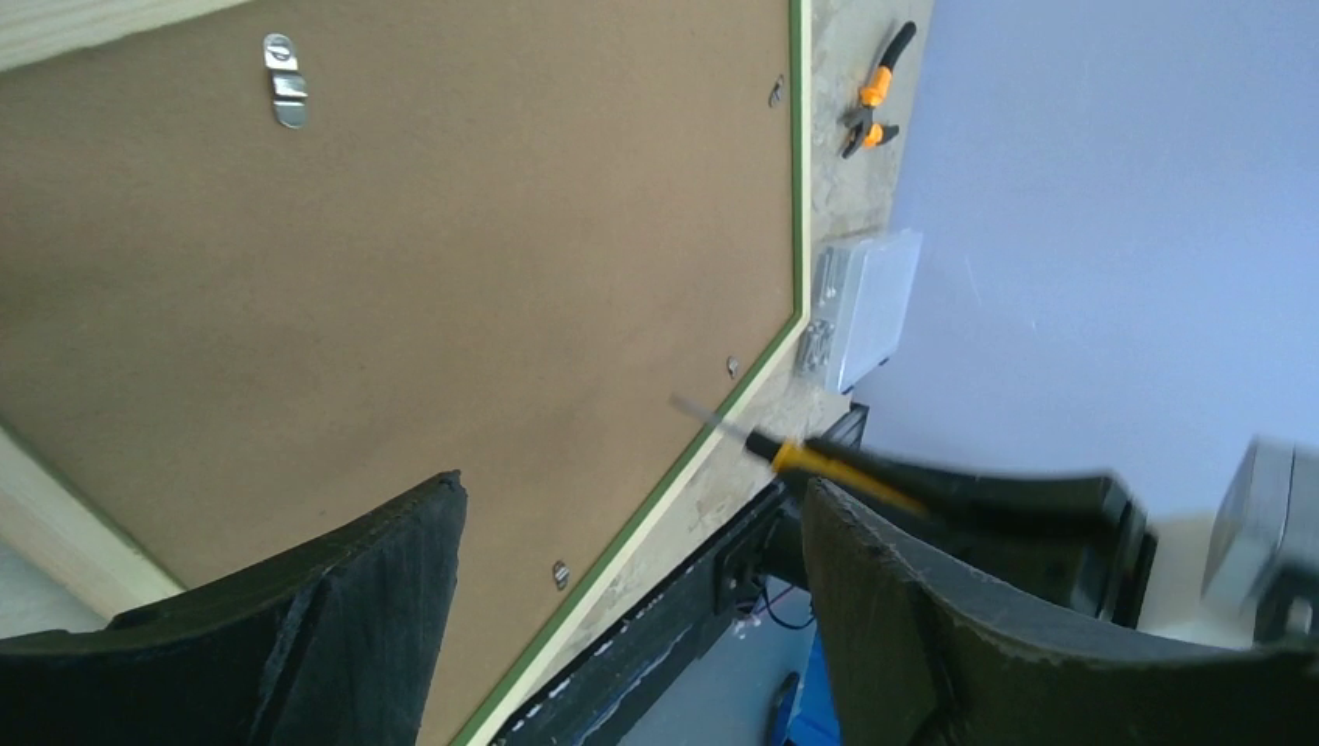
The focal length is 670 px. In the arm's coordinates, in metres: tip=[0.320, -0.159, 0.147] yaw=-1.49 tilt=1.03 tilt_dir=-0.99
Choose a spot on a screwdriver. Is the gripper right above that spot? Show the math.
Screwdriver: pixel (789, 457)
Spot straight below the gripper: (311, 360)
Gap right in the image ≈ 0.144 m
Gap up in the image ≈ -0.069 m
Image right, in the arm's axes = (cos(yaw), sin(yaw)) = (cos(-1.49), sin(-1.49)) = (0.081, -0.997)
Image up, in the arm's axes = (-sin(yaw), cos(yaw)) = (0.997, 0.081)
Move = gap right * image right + gap up * image up = 0.144 * (0.081, -0.997) + (-0.069) * (0.997, 0.081) = (-0.057, -0.149) m
Target = tip + move = (0.320, -0.159) + (-0.057, -0.149) = (0.263, -0.308) m
Distance to move = sqrt((-0.057)^2 + (-0.149)^2) = 0.160 m
Lined up (within 0.02 m)? 0.160 >= 0.02, so no
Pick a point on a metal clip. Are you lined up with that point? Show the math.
Metal clip: pixel (282, 55)
Spot straight below the gripper: (311, 360)
Gap right in the image ≈ 0.007 m (as if seen from straight overhead; perspective puts the point's pixel left of the landing spot)
Gap up in the image ≈ 0.089 m
Image right, in the arm's axes = (cos(yaw), sin(yaw)) = (cos(-1.49), sin(-1.49)) = (0.081, -0.997)
Image up, in the arm's axes = (-sin(yaw), cos(yaw)) = (0.997, 0.081)
Move = gap right * image right + gap up * image up = 0.007 * (0.081, -0.997) + 0.089 * (0.997, 0.081) = (0.089, 0.000) m
Target = tip + move = (0.320, -0.159) + (0.089, 0.000) = (0.409, -0.159) m
Distance to move = sqrt(0.089^2 + 0.000^2) = 0.089 m
Lined up (within 0.02 m)? 0.089 >= 0.02, so no
